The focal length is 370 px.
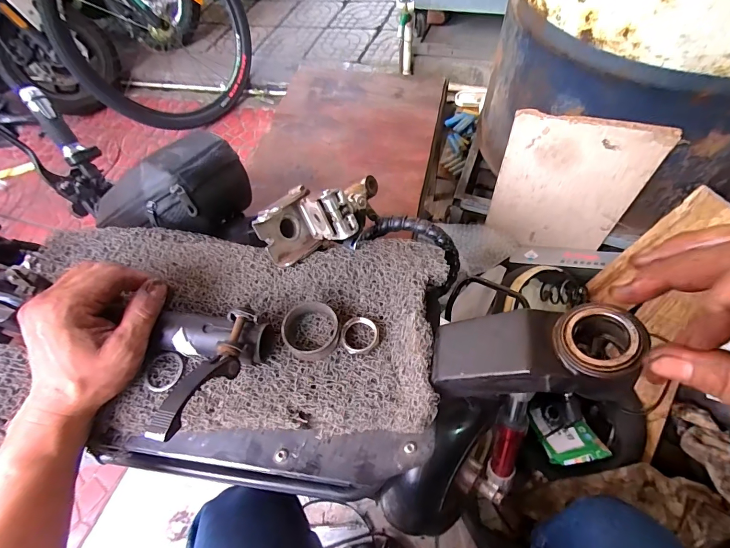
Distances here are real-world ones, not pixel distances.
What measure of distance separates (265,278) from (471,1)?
110.8cm

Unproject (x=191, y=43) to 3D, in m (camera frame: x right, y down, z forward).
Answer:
(-0.773, -1.025, 1.665)

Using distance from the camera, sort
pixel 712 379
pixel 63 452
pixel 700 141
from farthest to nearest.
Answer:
pixel 700 141 > pixel 63 452 > pixel 712 379

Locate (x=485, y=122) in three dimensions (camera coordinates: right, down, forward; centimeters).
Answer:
(28.0, -35.0, 86.5)

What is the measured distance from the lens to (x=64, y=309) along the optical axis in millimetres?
284

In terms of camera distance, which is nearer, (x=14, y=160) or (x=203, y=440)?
(x=203, y=440)

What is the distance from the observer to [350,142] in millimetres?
734

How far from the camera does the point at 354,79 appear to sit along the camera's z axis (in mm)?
829

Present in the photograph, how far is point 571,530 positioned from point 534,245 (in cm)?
56.8

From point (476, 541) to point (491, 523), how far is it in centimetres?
4.3

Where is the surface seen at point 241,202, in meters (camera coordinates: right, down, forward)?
(-0.169, -0.098, 0.510)

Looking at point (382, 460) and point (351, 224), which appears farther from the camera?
point (351, 224)

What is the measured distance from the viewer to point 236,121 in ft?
4.769

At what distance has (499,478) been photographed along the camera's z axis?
23.68 inches

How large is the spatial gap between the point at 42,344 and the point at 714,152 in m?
0.875

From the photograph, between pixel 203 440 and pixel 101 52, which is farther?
pixel 101 52

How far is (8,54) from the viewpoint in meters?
1.456

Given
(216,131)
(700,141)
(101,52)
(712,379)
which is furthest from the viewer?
(101,52)

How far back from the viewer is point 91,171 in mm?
705

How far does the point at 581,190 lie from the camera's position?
68.5 centimetres

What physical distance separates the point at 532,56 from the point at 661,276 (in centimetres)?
57.5

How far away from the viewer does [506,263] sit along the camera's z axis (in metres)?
0.839

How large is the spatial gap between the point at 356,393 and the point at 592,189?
60.5 centimetres
